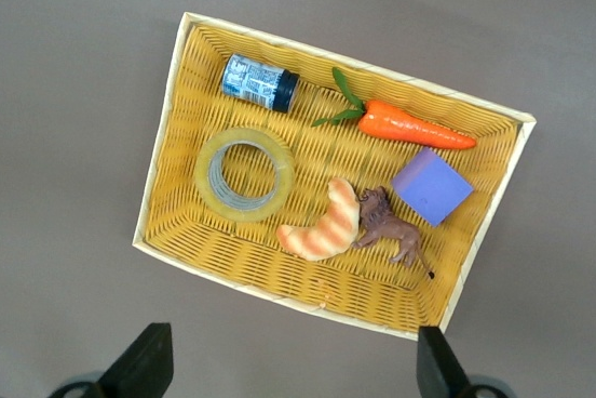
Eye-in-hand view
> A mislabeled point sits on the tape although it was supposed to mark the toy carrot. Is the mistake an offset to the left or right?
Left
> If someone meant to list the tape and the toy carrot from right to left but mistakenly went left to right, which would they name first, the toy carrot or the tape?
The tape
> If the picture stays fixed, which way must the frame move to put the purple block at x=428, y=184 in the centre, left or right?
Right
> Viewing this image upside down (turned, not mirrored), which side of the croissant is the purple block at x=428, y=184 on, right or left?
Left
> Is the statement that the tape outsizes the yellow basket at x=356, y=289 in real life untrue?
Yes
